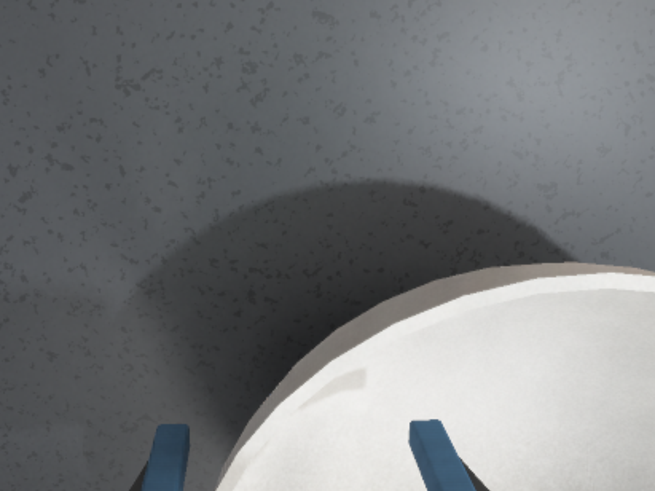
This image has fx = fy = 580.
Input: State the lateral offset of the bowl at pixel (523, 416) with respect to the gripper tips.
1) 6.8 centimeters to the left
2) 6.8 centimeters to the right
Output: 2
Input: How far should the end effector advance along its axis to be level with the bowl?
1) 2.5 centimeters
2) 3.9 centimeters
Output: 1
Input: How far is pixel (24, 284) in front of your fingers, counting only the direction they point? Give it in centimeters.
Output: 2.4 centimeters.
Input: How do I get my jaws over to pixel (491, 463)? Need all three directions.
1) 6.0 centimeters to the left, 3.0 centimeters down, 2.6 centimeters forward
2) 6.0 centimeters to the right, 3.0 centimeters down, 2.6 centimeters forward
3) 6.0 centimeters to the left, 3.0 centimeters up, 2.6 centimeters forward
4) 6.0 centimeters to the right, 3.0 centimeters up, 2.6 centimeters forward
Output: 2
Input: Pixel (24, 284), left or right of the fingertips, and how much?
1) 7.2 centimeters to the right
2) 7.2 centimeters to the left
Output: 2
Input: How far do you have to raise or lower the gripper, in its own frame, to point straight at pixel (24, 284)?
1) 2.9 centimeters up
2) 2.9 centimeters down
Output: 1
